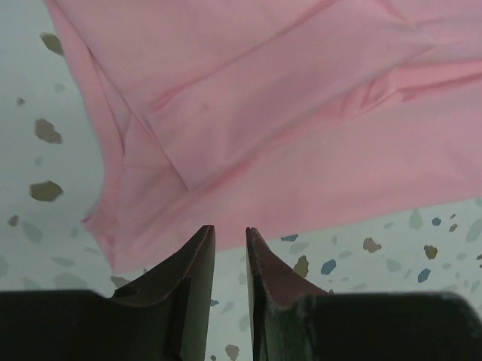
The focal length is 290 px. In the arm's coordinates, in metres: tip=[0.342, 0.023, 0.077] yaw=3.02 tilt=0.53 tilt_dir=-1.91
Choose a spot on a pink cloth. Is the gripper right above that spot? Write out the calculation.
Pink cloth: at (280, 116)
Going straight down, the gripper lands at: (221, 189)
Gap right in the picture ≈ 0.039 m
Gap up in the picture ≈ 0.050 m
Picture right, in the arm's axes = (cos(yaw), sin(yaw)) = (cos(3.02), sin(3.02)) = (-0.993, 0.121)
Picture up, in the arm's axes = (-sin(yaw), cos(yaw)) = (-0.121, -0.993)
Move = gap right · picture right + gap up · picture up = 0.039 · (-0.993, 0.121) + 0.050 · (-0.121, -0.993) = (-0.045, -0.045) m
New position = tip + move = (0.342, 0.023) + (-0.045, -0.045) = (0.297, -0.022) m
Length of the move = √((-0.045)² + (-0.045)²) = 0.064 m
Lined up (within 0.02 m)? 0.064 ≥ 0.02, so no
